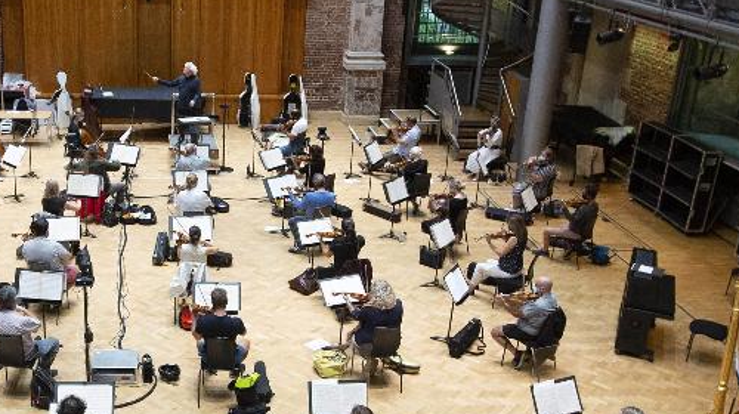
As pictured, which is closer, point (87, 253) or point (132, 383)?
point (132, 383)

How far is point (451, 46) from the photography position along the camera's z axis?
2172 centimetres

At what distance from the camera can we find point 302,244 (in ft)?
41.1

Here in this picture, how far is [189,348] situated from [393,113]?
34.4 ft

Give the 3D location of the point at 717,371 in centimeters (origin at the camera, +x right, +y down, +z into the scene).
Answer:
(405, 194, 1170)

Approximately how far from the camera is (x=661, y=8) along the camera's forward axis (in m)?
13.1

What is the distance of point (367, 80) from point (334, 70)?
808mm

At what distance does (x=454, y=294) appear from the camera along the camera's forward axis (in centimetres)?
1086

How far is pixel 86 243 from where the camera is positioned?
41.7ft

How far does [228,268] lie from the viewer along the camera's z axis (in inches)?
492

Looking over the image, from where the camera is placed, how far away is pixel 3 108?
1728 centimetres

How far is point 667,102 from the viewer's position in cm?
1675

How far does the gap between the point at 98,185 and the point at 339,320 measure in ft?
13.5

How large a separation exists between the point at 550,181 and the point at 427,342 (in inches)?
200

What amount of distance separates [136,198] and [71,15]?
601cm

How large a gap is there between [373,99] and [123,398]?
12393 millimetres

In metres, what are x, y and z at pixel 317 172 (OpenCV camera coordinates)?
(-0.96, -0.61, 14.48)

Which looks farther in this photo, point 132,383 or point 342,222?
point 342,222

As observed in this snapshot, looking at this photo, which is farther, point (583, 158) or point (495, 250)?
point (583, 158)

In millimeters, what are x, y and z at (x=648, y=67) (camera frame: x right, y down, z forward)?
(5054, -2718, 17182)

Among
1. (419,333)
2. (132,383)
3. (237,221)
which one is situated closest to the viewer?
(132,383)

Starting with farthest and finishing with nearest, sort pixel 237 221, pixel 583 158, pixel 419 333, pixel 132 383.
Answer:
pixel 583 158, pixel 237 221, pixel 419 333, pixel 132 383

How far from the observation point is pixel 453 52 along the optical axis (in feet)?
71.3
